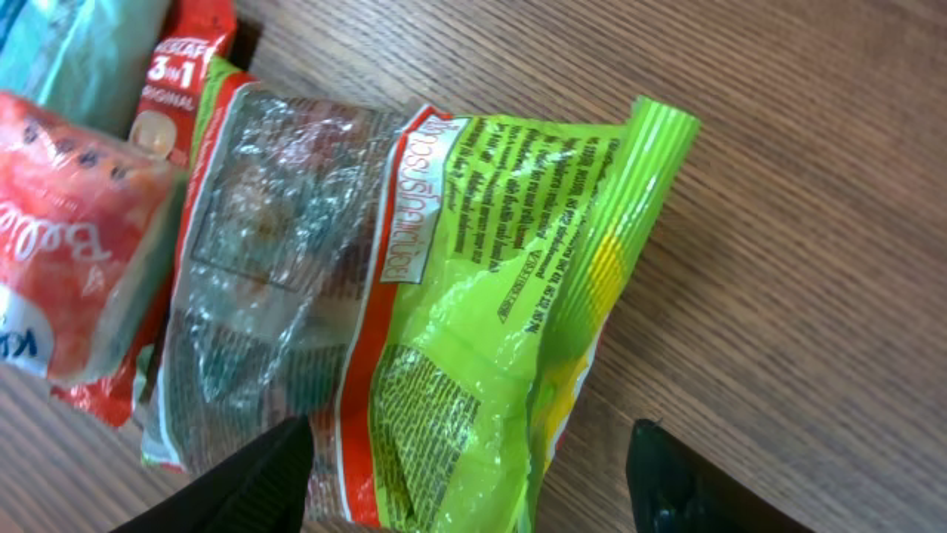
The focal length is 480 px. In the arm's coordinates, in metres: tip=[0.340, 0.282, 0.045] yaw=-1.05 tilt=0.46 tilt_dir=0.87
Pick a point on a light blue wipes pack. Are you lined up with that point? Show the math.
Light blue wipes pack: at (77, 43)
Spot straight below the gripper: (484, 407)
Gap right in the image: about -0.141 m
Gap up in the image: about 0.108 m
Image right, in the arm's axes = (cos(yaw), sin(yaw)) = (cos(-1.05), sin(-1.05)) = (0.498, -0.867)
Image up, in the arm's axes = (-sin(yaw), cos(yaw)) = (0.867, 0.498)
Move = gap right * image right + gap up * image up = -0.141 * (0.498, -0.867) + 0.108 * (0.867, 0.498) = (0.023, 0.176) m
Goal = tip + move = (0.340, 0.282) + (0.023, 0.176) = (0.363, 0.458) m
Length of the move = sqrt(0.023^2 + 0.176^2) = 0.177 m
Lined up (within 0.02 m)? 0.177 >= 0.02, so no
